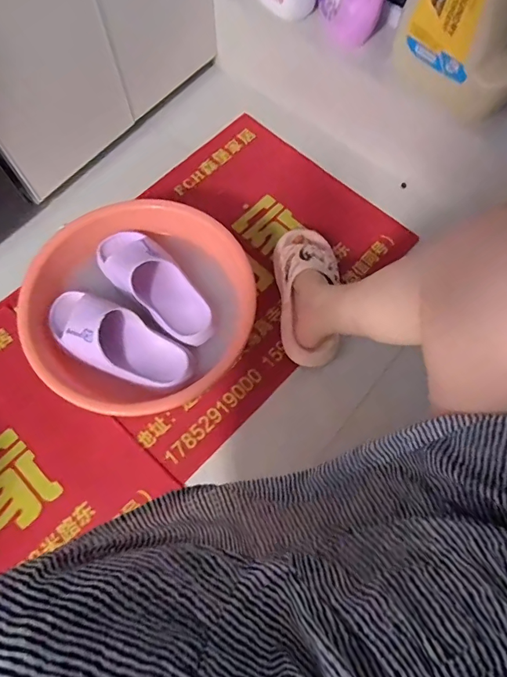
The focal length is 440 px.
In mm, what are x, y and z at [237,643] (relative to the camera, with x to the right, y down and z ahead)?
(-12, 228, 328)

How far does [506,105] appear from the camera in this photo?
0.768m

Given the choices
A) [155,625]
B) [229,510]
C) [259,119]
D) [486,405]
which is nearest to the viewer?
[155,625]

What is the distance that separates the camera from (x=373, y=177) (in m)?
0.984

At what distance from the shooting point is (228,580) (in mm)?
352

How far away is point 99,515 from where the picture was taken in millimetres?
707

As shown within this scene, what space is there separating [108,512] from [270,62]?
95.3 centimetres

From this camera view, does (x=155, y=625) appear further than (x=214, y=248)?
No

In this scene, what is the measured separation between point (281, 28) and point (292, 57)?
56 millimetres

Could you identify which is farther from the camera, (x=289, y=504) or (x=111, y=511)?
(x=111, y=511)

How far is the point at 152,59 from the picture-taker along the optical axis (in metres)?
0.948

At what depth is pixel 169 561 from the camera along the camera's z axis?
0.339 metres

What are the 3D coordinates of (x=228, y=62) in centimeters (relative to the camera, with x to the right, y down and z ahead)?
(-5.6, -62.8, 99.9)

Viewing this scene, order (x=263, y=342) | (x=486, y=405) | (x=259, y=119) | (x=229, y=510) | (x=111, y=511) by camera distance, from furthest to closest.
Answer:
(x=259, y=119)
(x=263, y=342)
(x=111, y=511)
(x=229, y=510)
(x=486, y=405)

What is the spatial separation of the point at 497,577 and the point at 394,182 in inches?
32.82

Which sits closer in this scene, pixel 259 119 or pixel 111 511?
pixel 111 511

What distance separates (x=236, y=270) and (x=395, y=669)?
1.878 ft

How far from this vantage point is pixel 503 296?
0.365 metres

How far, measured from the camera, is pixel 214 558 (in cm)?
35.8

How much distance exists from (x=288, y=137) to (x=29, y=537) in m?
0.959

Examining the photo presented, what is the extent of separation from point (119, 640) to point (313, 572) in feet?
0.544

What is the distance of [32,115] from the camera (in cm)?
79.3

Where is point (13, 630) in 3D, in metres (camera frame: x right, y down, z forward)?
(-0.147, 0.179, 0.268)
